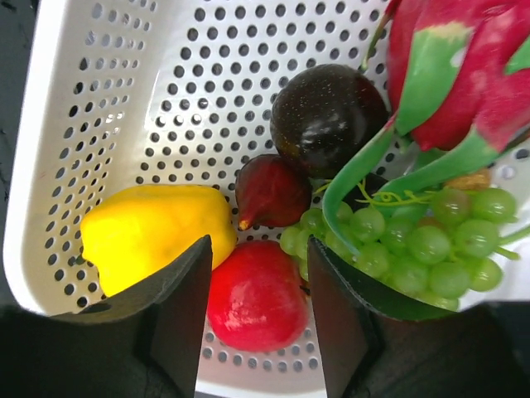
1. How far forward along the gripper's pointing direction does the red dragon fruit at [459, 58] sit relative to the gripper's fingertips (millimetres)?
approx. 42 millimetres
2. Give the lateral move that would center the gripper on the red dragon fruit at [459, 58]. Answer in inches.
right: 3.1 inches
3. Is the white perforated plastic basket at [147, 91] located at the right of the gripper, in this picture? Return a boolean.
false
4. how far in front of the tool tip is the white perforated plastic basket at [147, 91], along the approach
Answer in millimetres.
approx. 108 millimetres
